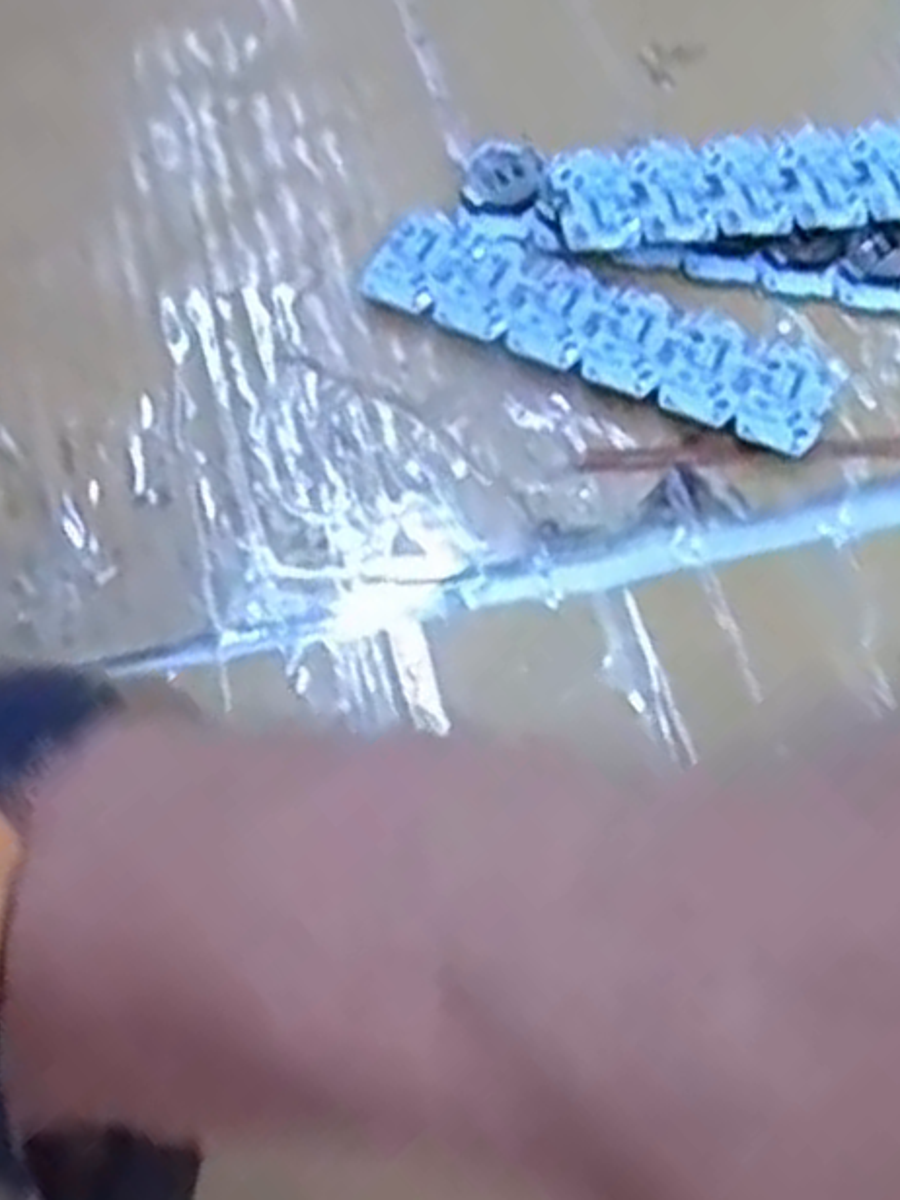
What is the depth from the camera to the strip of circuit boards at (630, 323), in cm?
34.0
